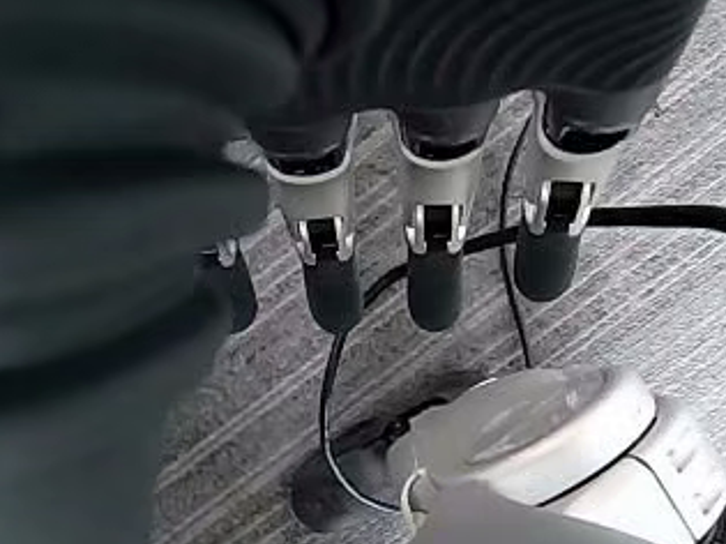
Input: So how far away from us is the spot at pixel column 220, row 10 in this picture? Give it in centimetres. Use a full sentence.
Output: The spot at pixel column 220, row 10 appears at a camera distance of 6.0 centimetres.
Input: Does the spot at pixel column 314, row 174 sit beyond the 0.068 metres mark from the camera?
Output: yes
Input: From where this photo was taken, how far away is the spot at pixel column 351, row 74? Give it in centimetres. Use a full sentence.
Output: From where the picture was taken, the spot at pixel column 351, row 74 is about 10.0 centimetres away.
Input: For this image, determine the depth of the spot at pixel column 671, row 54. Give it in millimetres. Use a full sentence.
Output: Relative to the camera, the spot at pixel column 671, row 54 sits at a depth of 116 millimetres.
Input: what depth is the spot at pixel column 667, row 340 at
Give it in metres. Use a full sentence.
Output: The spot at pixel column 667, row 340 lies at roughly 0.572 metres from the camera.
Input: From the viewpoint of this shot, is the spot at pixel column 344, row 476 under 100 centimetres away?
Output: yes
